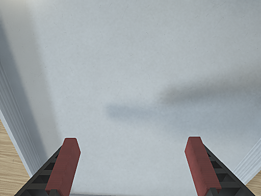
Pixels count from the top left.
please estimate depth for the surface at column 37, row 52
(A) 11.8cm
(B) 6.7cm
(A) 11.8cm
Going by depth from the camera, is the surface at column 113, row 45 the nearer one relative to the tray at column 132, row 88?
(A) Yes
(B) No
(A) Yes
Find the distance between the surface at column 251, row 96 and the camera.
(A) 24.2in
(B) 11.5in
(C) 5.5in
(C) 5.5in
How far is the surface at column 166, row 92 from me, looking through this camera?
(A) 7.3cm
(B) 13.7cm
(B) 13.7cm
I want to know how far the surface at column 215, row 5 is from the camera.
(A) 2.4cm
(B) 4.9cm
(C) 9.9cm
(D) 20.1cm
(C) 9.9cm
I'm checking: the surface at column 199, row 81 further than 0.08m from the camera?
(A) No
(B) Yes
(B) Yes
